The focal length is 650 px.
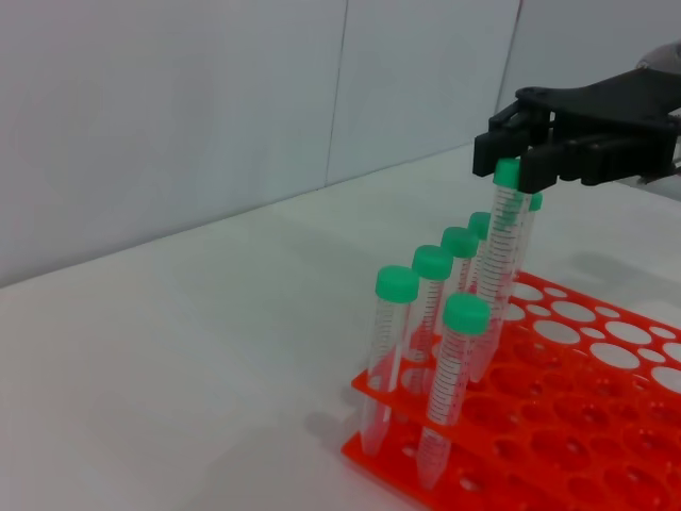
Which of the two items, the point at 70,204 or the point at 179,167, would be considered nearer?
the point at 70,204

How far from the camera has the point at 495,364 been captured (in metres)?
0.376

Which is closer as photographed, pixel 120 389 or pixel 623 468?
pixel 623 468

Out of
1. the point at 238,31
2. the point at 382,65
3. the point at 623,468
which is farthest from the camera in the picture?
the point at 382,65

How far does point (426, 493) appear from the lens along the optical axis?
1.122 ft

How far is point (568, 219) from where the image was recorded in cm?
75.3

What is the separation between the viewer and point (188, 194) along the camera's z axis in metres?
0.591

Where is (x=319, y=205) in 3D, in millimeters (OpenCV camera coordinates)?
(-14, -56, 694)

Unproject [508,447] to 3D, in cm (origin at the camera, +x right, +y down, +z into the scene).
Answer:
(8.5, 9.2, 31.8)

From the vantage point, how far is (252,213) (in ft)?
2.144

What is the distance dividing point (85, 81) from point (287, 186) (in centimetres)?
26.4

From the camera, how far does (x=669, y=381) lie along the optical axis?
46.8 centimetres

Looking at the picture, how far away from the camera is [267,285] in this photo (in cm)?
52.8

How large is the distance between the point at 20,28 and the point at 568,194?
65.5 centimetres

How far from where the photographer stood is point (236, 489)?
13.30 inches

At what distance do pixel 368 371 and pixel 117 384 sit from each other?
0.161 meters

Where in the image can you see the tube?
(496, 266)

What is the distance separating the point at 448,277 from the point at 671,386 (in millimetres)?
231
